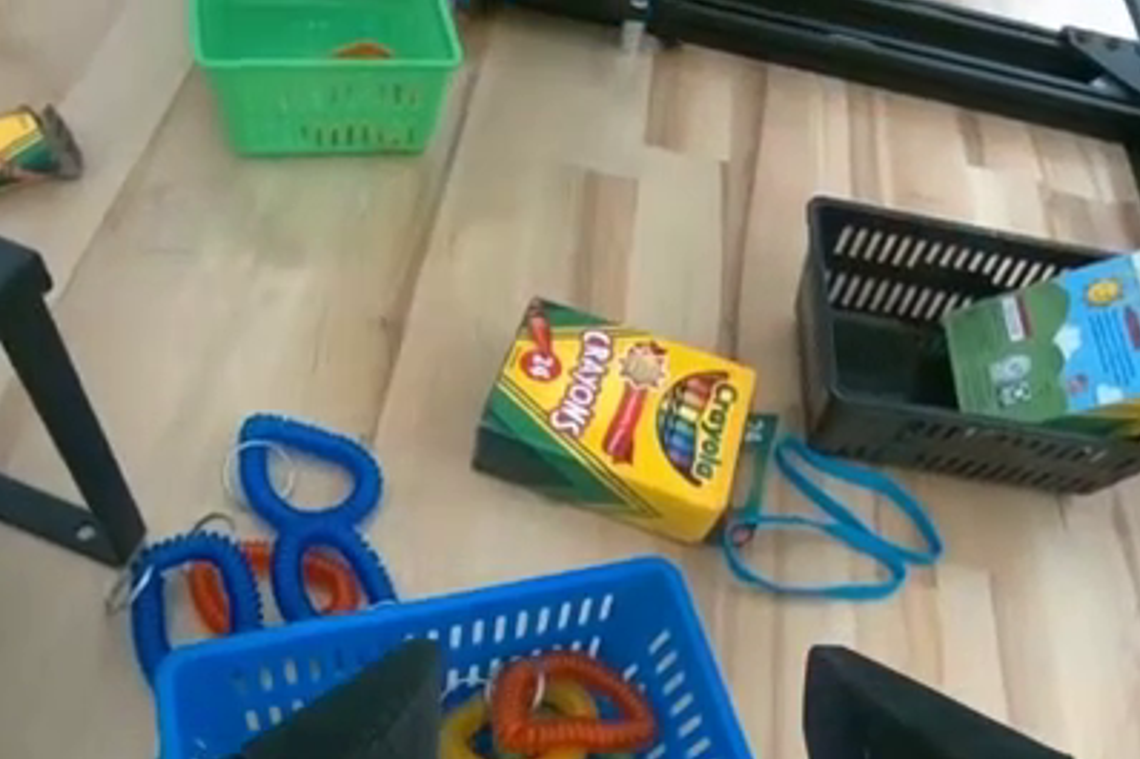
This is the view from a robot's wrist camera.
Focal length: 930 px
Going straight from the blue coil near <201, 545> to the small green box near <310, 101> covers 22 cm.
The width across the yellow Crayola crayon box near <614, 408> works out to 10 cm.
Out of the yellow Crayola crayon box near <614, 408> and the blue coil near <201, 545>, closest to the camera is the blue coil.
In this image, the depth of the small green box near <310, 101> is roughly 41 cm.
